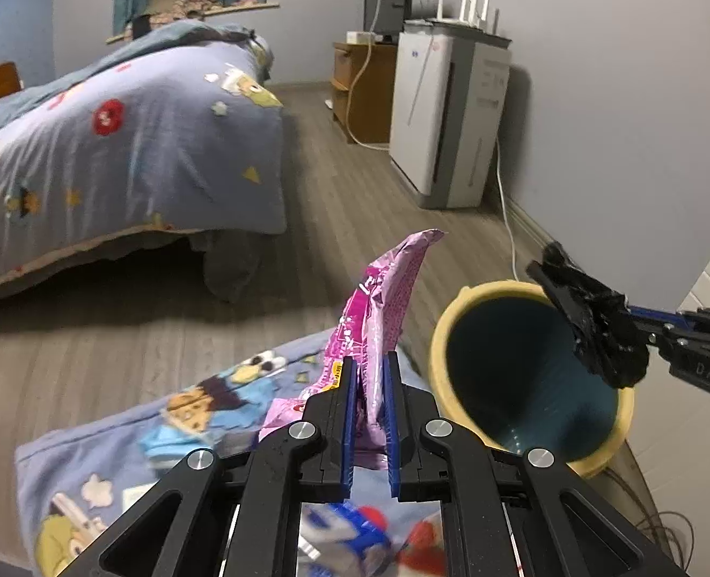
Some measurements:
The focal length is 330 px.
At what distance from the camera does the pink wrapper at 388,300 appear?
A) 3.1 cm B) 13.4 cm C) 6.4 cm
B
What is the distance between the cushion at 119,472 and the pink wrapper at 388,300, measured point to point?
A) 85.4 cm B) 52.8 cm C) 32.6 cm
C
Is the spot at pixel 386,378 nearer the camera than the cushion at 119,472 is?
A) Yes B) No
A
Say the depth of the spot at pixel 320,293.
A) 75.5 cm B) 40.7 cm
A
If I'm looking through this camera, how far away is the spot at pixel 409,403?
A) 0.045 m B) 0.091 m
B
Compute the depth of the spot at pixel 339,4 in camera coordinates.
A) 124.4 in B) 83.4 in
B
